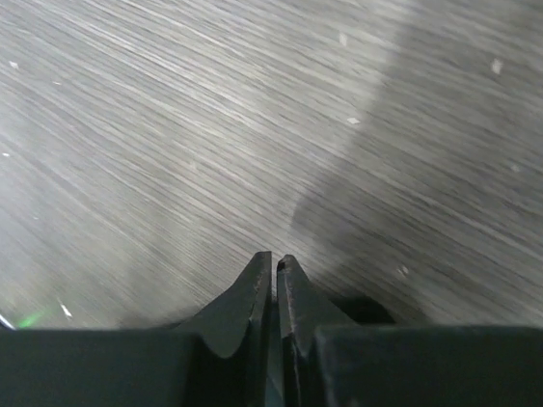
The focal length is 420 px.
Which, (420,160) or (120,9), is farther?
(120,9)

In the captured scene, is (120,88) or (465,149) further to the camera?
(120,88)

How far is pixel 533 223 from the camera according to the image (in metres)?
0.114

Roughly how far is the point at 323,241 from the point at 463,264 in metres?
0.050

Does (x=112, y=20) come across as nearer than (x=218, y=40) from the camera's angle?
No

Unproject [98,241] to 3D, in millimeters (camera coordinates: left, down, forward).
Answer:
(104, 23, 254)

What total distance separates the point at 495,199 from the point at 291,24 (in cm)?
8.1

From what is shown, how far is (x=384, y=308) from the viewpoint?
6.10 inches

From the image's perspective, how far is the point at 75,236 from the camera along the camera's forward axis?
268 mm

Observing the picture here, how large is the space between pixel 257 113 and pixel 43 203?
191 millimetres

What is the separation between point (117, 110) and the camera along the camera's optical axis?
19.4cm

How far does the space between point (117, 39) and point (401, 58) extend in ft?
0.395

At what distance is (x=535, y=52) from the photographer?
9.9 centimetres

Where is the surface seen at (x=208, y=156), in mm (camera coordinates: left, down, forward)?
(26, -19, 174)

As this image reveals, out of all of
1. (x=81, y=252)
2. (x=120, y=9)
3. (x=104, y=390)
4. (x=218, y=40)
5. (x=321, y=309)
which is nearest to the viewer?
(x=104, y=390)

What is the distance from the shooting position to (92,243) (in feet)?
0.849

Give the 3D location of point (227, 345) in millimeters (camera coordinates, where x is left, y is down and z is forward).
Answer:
(7, 22, 65)

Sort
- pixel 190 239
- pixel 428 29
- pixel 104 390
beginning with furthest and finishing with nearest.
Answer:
1. pixel 190 239
2. pixel 428 29
3. pixel 104 390

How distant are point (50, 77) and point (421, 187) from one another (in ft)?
0.620

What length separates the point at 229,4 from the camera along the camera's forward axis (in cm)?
14.0

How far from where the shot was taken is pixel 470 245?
12.7 centimetres

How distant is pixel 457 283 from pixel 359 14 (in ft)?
0.292

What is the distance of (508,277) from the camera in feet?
0.408
